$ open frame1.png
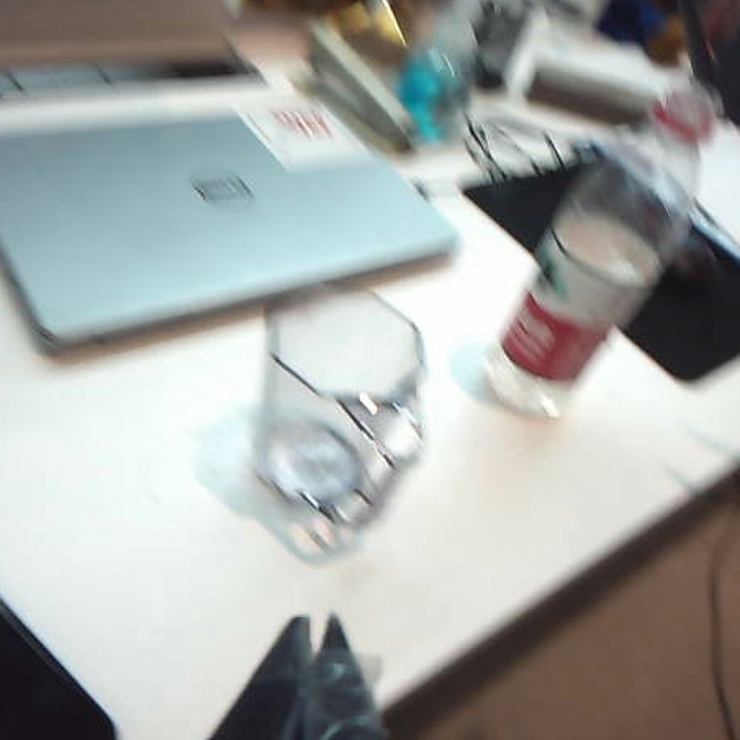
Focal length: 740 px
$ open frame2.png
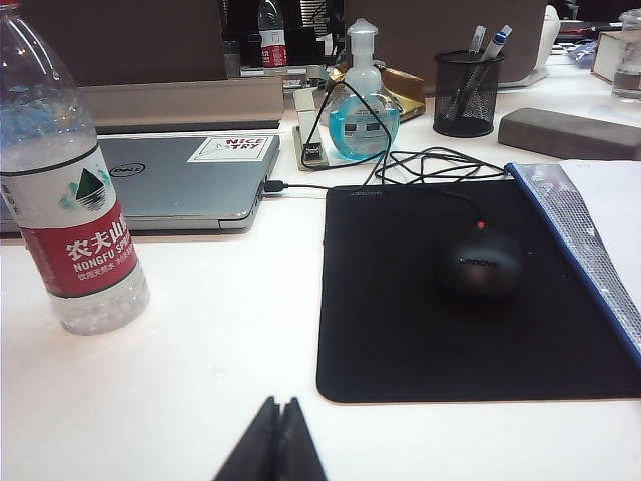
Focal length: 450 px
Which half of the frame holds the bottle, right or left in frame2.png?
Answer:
Left.
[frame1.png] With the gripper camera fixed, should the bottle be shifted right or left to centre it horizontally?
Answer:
Left.
